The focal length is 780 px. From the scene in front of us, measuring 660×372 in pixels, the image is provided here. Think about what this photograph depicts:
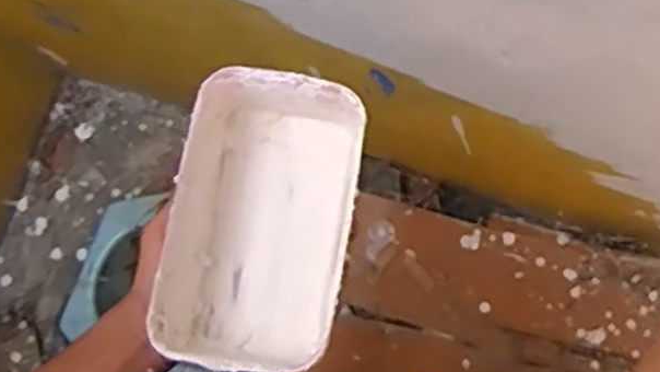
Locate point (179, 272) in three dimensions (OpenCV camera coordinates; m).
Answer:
(-0.091, 0.054, 0.520)

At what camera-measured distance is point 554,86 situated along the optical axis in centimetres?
78.2

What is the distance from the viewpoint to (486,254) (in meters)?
1.414

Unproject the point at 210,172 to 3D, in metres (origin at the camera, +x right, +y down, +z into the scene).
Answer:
(-0.079, -0.010, 0.564)

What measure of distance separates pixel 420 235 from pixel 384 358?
0.746 ft

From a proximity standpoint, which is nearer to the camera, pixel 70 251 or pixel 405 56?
pixel 405 56

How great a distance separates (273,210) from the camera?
0.589 metres

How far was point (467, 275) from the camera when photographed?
141.5 centimetres

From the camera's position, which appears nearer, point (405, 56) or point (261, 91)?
point (261, 91)

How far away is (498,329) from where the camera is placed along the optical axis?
4.691 ft

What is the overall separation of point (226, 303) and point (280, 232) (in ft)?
0.202

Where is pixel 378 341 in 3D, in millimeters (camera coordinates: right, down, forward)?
(91, 276, 1417)

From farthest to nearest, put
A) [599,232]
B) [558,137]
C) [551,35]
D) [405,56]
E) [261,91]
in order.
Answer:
1. [599,232]
2. [558,137]
3. [405,56]
4. [551,35]
5. [261,91]

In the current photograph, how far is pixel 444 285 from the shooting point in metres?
1.409

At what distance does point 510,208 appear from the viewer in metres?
1.502

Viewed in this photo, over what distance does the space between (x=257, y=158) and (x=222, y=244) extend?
0.066m

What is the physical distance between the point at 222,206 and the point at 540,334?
994 millimetres

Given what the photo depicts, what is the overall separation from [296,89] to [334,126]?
0.221ft

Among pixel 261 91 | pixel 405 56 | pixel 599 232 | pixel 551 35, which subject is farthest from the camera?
pixel 599 232

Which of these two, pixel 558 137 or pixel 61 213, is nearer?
pixel 558 137

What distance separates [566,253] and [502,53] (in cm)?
80.5

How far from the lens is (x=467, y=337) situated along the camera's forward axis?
1435 mm

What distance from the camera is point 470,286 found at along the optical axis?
4.642 ft
